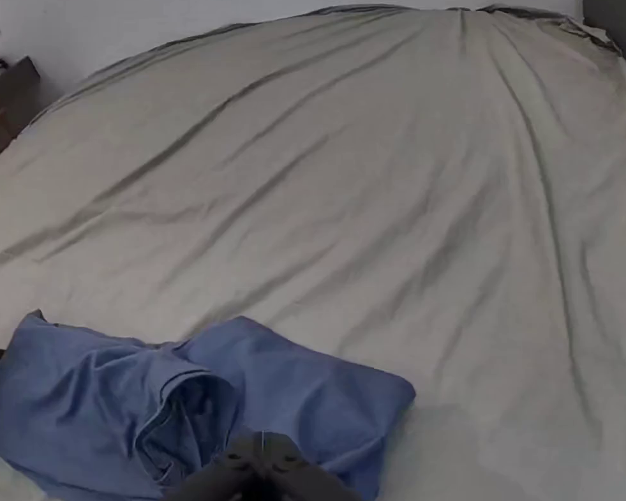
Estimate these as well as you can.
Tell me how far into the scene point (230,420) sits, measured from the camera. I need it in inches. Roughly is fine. 8 inches.
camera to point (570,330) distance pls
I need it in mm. 246 millimetres.
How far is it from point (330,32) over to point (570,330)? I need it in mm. 912 millimetres.
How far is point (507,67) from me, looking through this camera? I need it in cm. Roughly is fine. 59 centimetres.
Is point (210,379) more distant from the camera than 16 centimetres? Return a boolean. True
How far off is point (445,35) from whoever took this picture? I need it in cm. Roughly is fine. 75 centimetres.
